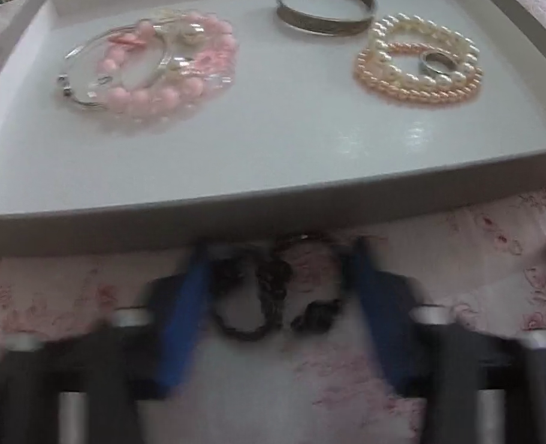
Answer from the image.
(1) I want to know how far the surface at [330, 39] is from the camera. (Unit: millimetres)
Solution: Approximately 188mm
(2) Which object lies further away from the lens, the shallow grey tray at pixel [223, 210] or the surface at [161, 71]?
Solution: The surface at [161, 71]
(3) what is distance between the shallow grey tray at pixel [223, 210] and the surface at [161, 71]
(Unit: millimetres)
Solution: Approximately 106mm
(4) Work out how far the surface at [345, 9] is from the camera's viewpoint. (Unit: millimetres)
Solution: Approximately 202mm
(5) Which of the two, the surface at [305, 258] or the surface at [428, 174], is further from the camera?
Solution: The surface at [305, 258]
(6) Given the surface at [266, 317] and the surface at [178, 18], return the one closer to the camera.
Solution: The surface at [266, 317]
